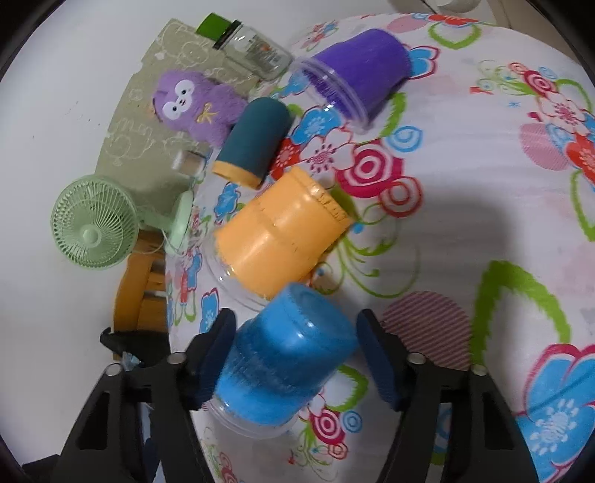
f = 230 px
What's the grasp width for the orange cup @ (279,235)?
69 millimeters
